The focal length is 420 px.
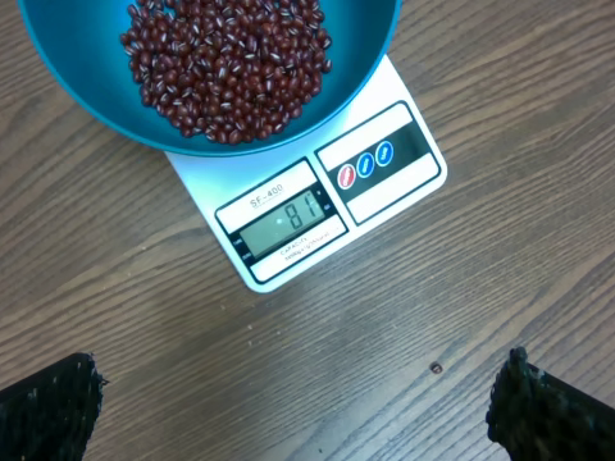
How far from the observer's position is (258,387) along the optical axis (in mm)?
278

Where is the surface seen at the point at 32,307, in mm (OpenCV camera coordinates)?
(-180, 51, 268)

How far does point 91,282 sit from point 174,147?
146 mm

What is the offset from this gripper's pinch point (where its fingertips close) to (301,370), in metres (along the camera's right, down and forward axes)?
(-0.002, 0.061, 0.186)

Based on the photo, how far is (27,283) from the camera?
0.268m

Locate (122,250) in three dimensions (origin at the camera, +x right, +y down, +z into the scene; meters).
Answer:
(-0.122, 0.013, 0.273)

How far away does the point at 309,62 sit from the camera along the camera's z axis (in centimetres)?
23.7

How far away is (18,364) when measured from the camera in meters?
0.267

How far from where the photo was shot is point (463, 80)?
292 mm

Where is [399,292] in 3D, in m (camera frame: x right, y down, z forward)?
(0.063, 0.043, 0.287)

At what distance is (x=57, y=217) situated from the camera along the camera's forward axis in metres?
0.270

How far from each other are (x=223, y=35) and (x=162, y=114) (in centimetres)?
5.6

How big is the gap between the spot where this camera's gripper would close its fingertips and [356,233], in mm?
181

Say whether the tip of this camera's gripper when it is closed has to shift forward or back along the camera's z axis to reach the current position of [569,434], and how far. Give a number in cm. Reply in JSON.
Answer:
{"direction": "back", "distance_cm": 2.3}

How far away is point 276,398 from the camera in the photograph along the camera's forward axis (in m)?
0.279

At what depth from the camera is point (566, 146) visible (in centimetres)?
29.8

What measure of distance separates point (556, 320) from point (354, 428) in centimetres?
16.2

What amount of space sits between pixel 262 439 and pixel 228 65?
237mm

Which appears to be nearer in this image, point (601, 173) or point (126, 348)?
point (126, 348)

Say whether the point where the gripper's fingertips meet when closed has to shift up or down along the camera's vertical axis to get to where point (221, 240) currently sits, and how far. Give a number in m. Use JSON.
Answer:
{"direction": "up", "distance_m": 0.028}

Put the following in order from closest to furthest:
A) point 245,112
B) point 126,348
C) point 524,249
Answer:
point 245,112 < point 126,348 < point 524,249

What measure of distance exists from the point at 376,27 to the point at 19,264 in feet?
0.857

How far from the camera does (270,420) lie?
0.915 ft

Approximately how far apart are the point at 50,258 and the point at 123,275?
0.049m

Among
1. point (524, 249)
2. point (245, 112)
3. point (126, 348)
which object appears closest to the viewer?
point (245, 112)

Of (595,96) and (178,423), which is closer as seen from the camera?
(178,423)
